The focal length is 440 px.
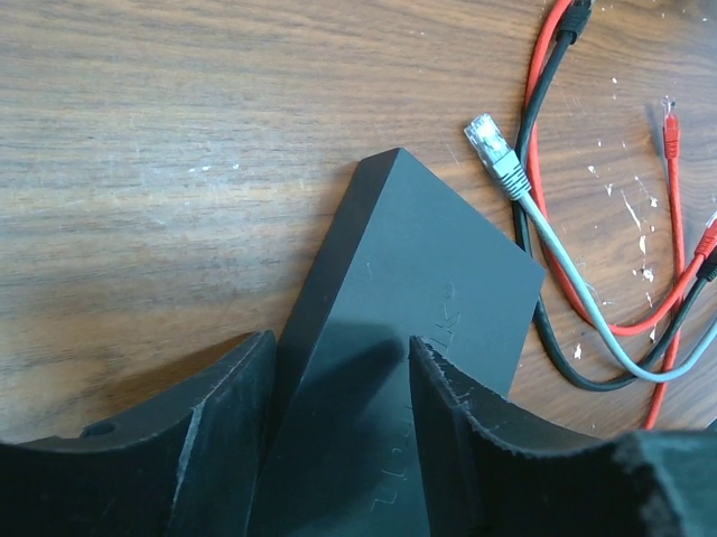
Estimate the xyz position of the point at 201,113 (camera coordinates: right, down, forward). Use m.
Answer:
(-0.052, -0.050, 0.138)

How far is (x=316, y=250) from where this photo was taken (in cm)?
16.2

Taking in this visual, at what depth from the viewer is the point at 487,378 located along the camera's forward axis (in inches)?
7.06

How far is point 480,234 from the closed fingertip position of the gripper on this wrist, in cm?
7.0

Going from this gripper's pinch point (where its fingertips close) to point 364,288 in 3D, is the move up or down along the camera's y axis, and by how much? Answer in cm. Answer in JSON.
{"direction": "up", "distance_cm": 1.9}

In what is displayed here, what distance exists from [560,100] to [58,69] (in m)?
0.24

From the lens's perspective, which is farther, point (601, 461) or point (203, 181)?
point (203, 181)

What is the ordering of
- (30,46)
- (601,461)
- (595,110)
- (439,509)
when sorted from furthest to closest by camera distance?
1. (595,110)
2. (30,46)
3. (439,509)
4. (601,461)

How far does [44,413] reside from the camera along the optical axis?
116 mm

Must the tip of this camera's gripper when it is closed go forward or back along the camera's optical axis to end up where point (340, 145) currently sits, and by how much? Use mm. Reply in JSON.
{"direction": "forward", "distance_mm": 19}

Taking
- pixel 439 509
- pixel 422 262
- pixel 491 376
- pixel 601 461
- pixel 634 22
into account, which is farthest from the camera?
pixel 634 22

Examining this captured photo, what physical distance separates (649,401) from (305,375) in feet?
1.02

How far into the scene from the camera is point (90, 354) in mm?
122

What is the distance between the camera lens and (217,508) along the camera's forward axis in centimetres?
8.6

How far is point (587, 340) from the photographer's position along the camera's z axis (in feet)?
0.89

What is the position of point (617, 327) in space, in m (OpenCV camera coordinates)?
(0.167, 0.037, 0.288)

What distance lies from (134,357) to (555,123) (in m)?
0.24

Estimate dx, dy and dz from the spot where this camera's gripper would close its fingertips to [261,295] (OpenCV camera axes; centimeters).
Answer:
(-2.8, -1.6, 0.2)

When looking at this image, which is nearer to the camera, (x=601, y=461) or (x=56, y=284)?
(x=601, y=461)

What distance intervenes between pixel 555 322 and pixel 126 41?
0.24m

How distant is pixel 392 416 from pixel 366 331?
3.3 cm

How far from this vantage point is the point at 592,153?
27.1cm

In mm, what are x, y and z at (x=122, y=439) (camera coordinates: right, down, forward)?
(-36, 25, 65)

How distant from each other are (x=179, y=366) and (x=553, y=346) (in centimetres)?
19.6

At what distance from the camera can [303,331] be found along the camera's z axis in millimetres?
143

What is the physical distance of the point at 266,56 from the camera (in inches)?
5.90

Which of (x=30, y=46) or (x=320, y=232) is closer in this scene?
(x=30, y=46)
